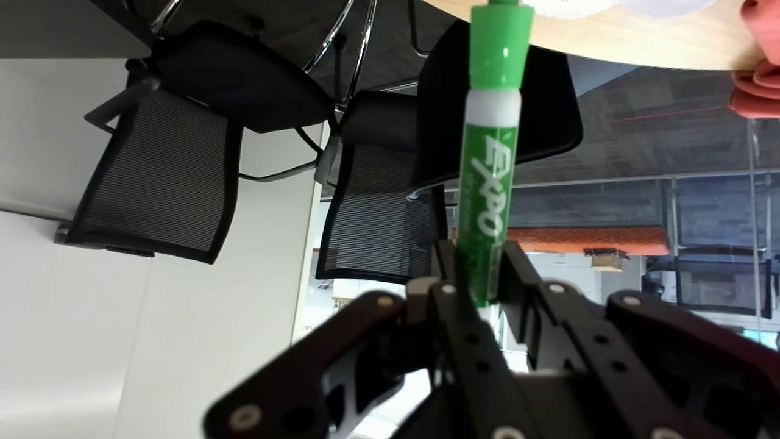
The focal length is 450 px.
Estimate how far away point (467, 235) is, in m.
0.152
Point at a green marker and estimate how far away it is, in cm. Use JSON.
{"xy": [490, 164], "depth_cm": 13.9}
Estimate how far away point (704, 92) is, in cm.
216.1
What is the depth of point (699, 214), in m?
3.742
